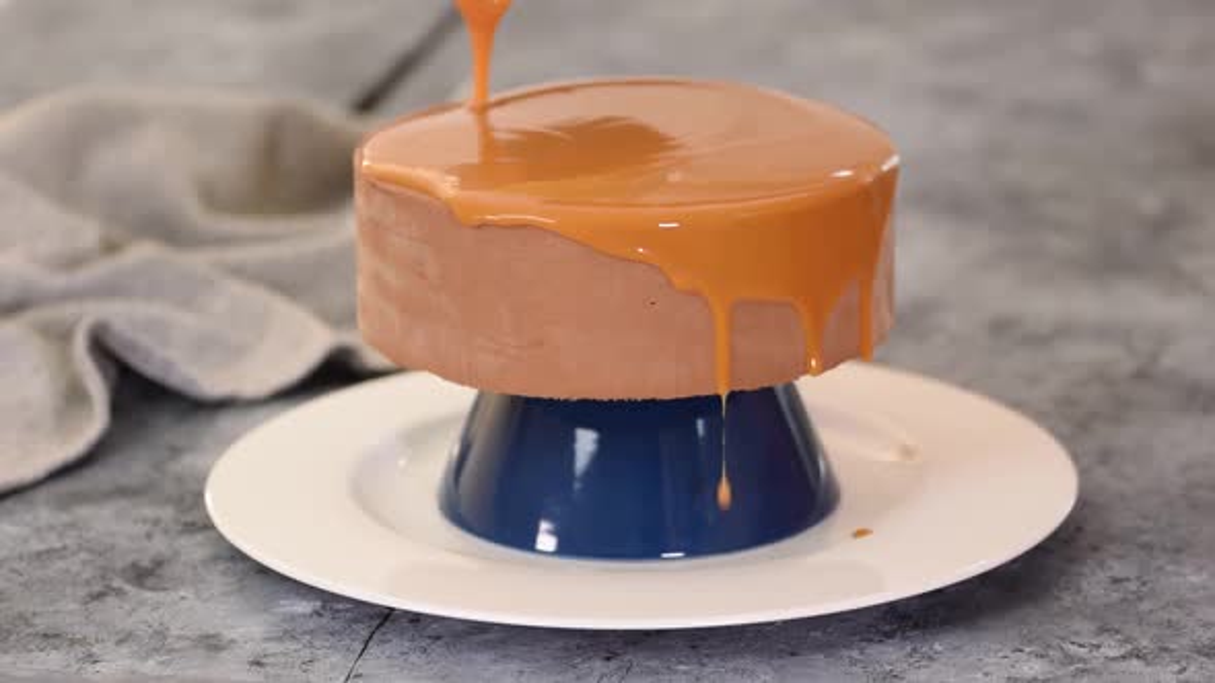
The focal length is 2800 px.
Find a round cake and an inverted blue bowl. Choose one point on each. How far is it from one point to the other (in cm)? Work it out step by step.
Round cake: pixel (627, 239), depth ≈ 87.7 cm
Inverted blue bowl: pixel (639, 476), depth ≈ 94.3 cm
Gap in the image plane ≈ 7.7 cm
Depth gap = 94.3 - 87.7 = 6.6 cm
Straight-line distance = sqrt(gap in the image plane^2 + depth gap^2) = sqrt(7.7^2 + 6.6^2) = 10.1 cm
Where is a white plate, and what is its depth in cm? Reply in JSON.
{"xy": [410, 556], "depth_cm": 91.3}
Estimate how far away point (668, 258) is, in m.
0.878
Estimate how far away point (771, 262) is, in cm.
89.1
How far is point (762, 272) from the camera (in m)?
0.891
